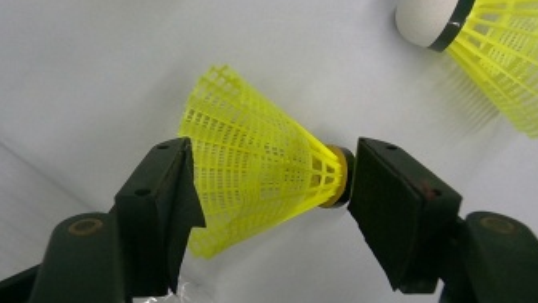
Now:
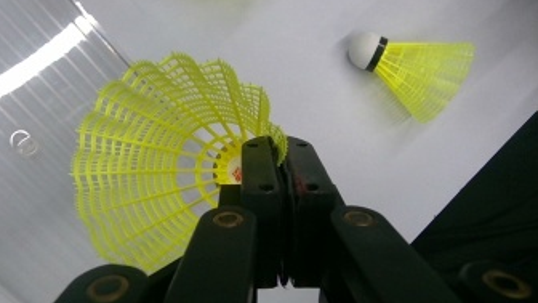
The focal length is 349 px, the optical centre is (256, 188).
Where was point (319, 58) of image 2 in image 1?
[341, 33]
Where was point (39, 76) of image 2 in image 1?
out of view
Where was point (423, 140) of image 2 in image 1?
[515, 149]
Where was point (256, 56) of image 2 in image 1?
[226, 46]
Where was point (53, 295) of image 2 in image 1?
out of view
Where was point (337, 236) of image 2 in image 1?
on the gripper
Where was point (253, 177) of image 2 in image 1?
on the gripper
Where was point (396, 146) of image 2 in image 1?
[471, 166]
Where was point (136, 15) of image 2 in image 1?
out of view
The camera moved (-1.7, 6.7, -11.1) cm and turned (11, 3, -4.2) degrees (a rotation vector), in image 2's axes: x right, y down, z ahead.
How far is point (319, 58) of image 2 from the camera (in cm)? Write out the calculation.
In image 1: (341, 33)
Lens distortion: small
Without the rotation = (341, 33) rotated by (-11, -3, 4.2) degrees = (325, 114)
Shift in y = 114 - 58 = 56 px
Pixels from centre = 114 - 188 = -74 px
Depth = (focal length * move down - pixels from centre * move ahead) / shift = (349 * 6.7 - (-74) * (-11.1)) / 56 = (2338.3 - 821.4) / 56 = 1516.9 / 56 = 27.1 cm
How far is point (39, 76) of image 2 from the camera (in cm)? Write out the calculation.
In image 1: out of view, so can't triangulate
Depth by eye: about 22.3 cm
